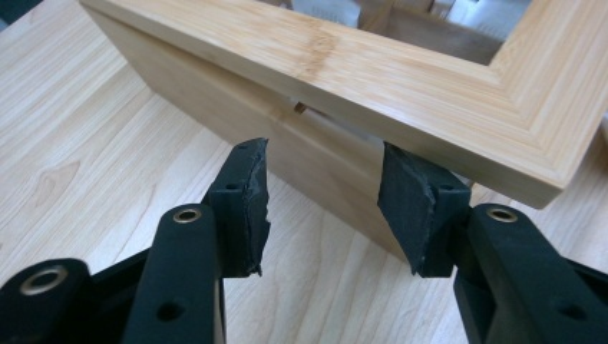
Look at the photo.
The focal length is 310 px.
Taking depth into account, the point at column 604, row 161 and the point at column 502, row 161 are 0.157 m apart.
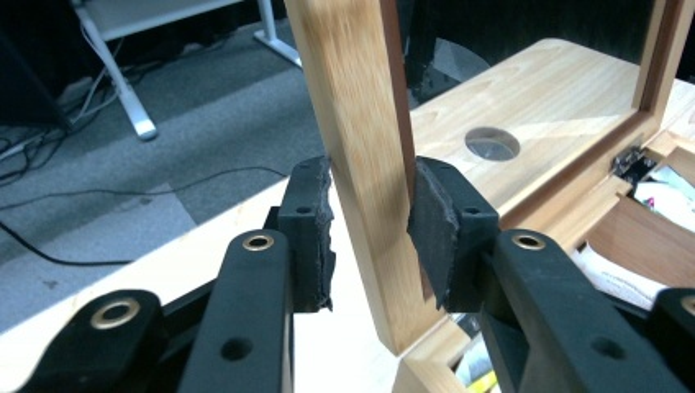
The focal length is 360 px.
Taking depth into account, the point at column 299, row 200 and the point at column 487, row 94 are 0.363 m apart.
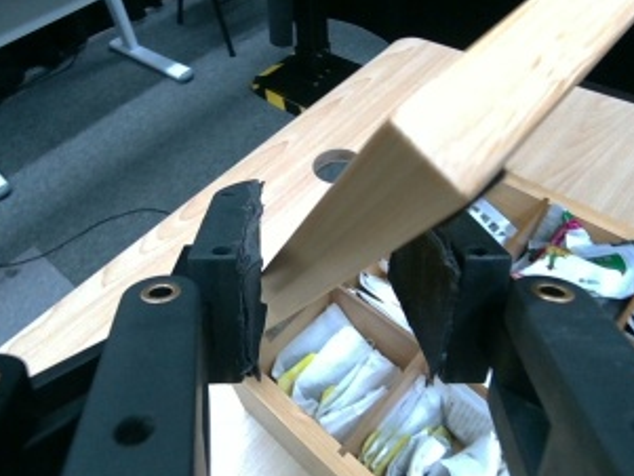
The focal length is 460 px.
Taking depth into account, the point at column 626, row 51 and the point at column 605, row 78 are 0.030 m apart.
